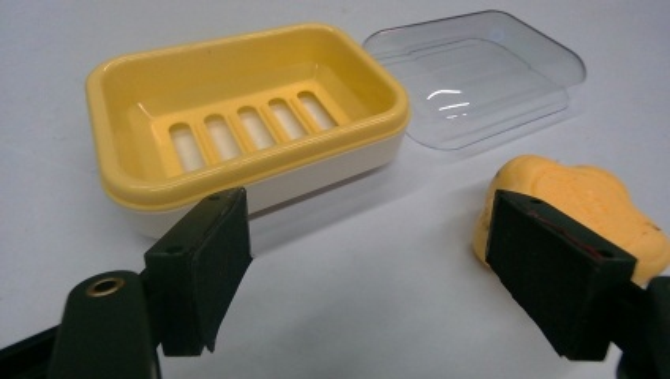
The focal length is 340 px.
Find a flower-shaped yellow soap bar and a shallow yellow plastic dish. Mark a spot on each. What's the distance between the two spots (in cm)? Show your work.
Flower-shaped yellow soap bar: pixel (582, 190), depth ≈ 13.0 cm
Shallow yellow plastic dish: pixel (266, 111), depth ≈ 18.3 cm
Offset in the image plane ≈ 13.8 cm
Depth offset = 18.3 − 13.0 = 5.3 cm
Total distance = √(offset in the image plane² + depth offset²) = √(13.8² + 5.3²) = 14.8 cm
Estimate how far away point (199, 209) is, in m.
0.082
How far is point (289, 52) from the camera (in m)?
0.192
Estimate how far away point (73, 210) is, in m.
0.147
